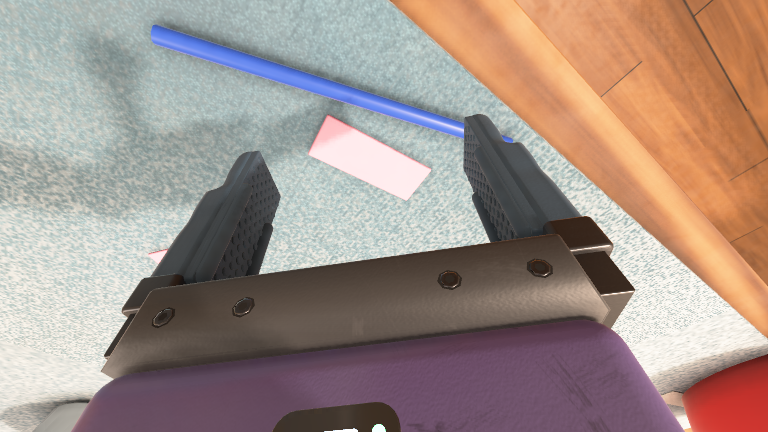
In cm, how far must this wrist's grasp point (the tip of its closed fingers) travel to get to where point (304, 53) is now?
11.1

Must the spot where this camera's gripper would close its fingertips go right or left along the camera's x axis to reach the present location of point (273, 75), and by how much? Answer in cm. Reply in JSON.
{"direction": "left", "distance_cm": 6.5}

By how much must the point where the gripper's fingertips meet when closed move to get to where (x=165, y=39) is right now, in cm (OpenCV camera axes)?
(-12.6, -8.2, 4.1)

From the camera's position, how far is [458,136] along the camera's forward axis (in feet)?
0.80

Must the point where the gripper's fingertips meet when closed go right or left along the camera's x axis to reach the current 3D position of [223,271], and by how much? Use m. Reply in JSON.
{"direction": "left", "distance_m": 0.044}

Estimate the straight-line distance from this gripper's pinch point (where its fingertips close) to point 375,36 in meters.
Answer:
0.11

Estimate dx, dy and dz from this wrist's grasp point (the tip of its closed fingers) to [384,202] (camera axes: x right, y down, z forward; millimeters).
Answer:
(9, 15, 146)

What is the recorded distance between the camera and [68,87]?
0.22 metres

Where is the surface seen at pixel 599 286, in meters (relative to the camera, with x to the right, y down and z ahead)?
(0.047, 0.015, 0.067)

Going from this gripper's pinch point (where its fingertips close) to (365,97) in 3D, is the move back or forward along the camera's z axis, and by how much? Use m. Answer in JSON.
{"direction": "forward", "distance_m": 0.070}

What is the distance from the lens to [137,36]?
0.654 feet

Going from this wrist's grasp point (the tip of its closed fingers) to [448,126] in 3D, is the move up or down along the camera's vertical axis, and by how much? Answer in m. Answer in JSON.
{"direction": "up", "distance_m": 0.041}

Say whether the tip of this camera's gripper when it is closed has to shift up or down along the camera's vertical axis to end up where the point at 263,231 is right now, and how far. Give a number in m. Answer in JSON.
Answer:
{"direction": "down", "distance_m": 0.034}

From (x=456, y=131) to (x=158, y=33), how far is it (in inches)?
8.13

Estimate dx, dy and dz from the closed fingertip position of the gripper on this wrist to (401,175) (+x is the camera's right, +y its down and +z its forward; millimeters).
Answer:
(25, -8, 123)

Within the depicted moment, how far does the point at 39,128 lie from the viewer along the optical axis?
0.24 meters

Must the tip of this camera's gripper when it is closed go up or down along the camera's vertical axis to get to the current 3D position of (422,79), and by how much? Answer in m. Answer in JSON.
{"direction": "up", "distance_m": 0.072}

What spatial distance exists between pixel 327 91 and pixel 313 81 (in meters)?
0.01

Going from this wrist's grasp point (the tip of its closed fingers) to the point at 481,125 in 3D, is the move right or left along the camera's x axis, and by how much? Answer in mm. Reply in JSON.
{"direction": "right", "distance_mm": 50}
